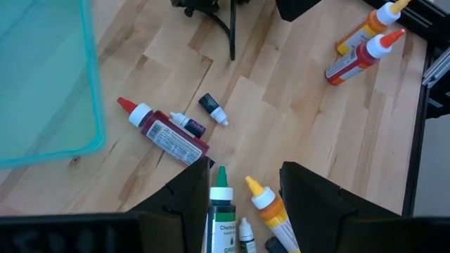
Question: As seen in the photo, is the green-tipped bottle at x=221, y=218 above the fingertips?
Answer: no

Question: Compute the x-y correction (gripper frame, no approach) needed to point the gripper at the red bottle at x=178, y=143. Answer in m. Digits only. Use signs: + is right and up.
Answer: -0.065, -0.047

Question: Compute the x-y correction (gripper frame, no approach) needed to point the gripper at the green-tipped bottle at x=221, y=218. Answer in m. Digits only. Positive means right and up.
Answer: -0.017, -0.123

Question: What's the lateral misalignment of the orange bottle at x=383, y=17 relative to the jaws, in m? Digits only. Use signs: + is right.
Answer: +0.208

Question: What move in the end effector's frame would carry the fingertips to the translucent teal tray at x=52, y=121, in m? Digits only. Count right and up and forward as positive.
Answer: -0.212, -0.026, +0.150

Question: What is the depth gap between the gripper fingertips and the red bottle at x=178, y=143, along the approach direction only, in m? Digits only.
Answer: 0.139

